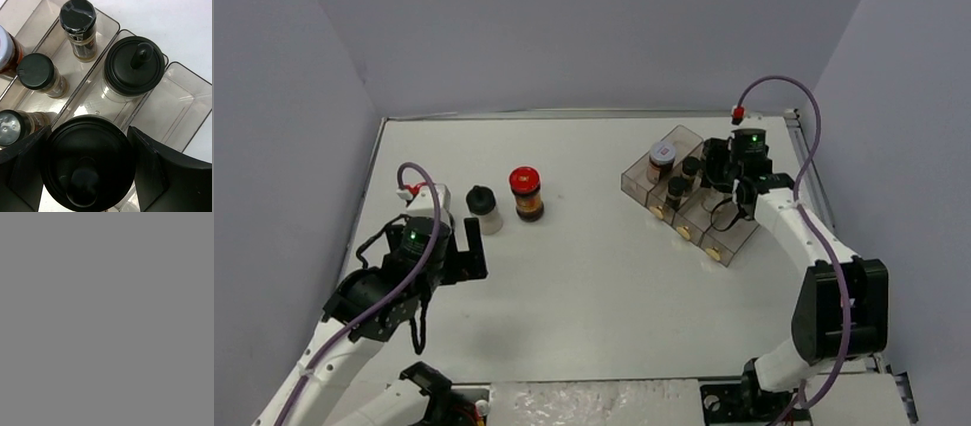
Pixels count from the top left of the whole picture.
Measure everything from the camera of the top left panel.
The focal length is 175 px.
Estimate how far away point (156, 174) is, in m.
0.080
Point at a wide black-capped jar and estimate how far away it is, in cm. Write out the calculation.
Pixel: (134, 66)
Edges: (104, 67), (163, 71)
Size in the image = sqrt((163 - 104)**2 + (71 - 67)**2) = 59 px
Physical size ~ 6.0 cm
Distance = focal length * physical size / size in the image = 175 * 6.0 / 59 = 17.8 cm
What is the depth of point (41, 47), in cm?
24.0
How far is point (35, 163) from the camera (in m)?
0.104
